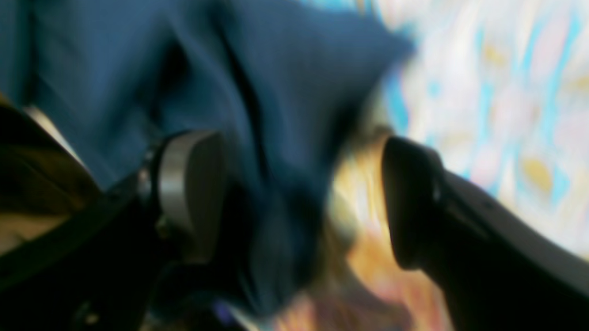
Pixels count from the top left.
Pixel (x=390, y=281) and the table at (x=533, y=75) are 0.10 m apart.
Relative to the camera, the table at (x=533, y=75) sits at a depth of 0.11 m.
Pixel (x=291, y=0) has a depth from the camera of 0.16 m.
